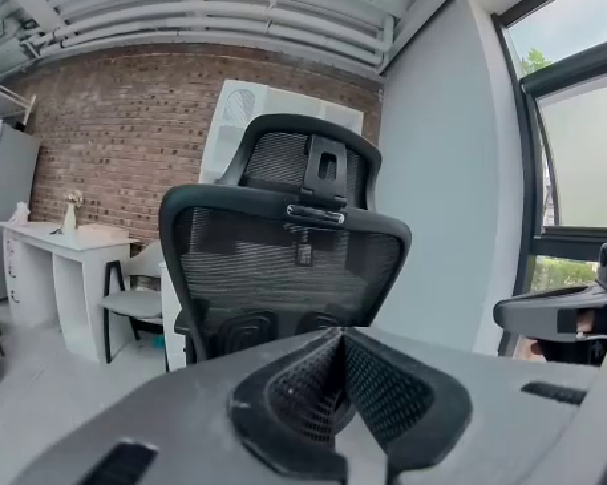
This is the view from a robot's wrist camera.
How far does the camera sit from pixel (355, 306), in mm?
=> Approximately 470 millimetres.
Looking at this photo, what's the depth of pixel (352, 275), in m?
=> Approximately 0.429 metres.
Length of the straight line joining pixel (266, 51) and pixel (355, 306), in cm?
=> Approximately 216.8 centimetres.
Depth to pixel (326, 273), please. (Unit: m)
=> Approximately 0.413 metres.
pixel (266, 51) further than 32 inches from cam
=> Yes.
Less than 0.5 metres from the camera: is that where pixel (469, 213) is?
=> No.
